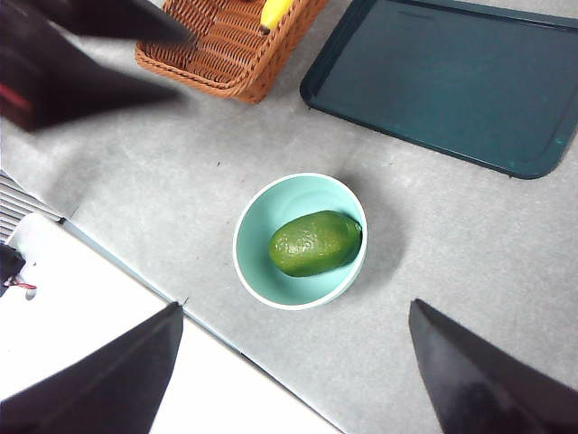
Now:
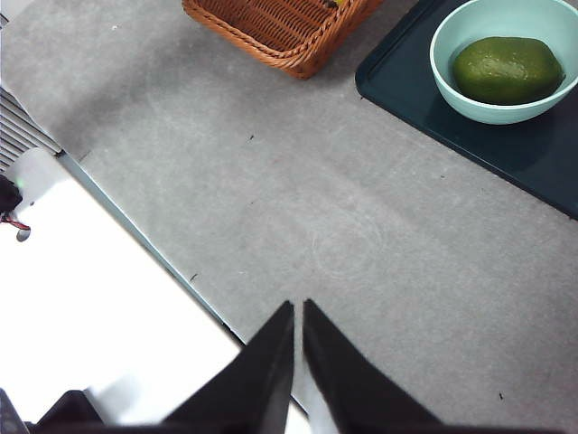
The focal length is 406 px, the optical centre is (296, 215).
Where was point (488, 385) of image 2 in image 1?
hidden
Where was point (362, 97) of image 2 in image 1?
[310, 107]
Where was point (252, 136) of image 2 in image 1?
[219, 163]
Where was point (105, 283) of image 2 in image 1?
[109, 323]
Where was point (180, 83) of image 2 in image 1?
[148, 129]
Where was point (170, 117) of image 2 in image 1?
[144, 161]
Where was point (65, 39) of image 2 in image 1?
hidden
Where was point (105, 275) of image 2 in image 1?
[108, 315]
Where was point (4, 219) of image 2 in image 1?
[11, 283]
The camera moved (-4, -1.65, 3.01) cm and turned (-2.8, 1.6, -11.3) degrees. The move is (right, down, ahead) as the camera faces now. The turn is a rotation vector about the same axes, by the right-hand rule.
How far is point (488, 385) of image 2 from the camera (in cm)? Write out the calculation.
Match in image 1: hidden, so can't triangulate
Estimated depth ≈ 29.8 cm
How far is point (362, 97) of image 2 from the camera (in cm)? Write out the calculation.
Match in image 1: (310, 107)
Lens distortion: small
With the camera's turn undone = (310, 107) rotated by (2.8, -1.6, 11.3) degrees = (322, 90)
Parallax in x = 322 - 362 = -40 px
Pixels from centre = 322 - 296 = 26 px
Depth = (focal length · move right - pixels from centre · move ahead) / parallax = (406 · (-4) - 26 · 3.01) / (-40) = (-1624 - 78.26) / (-40) = -1702.26 / (-40) = 42.6 cm
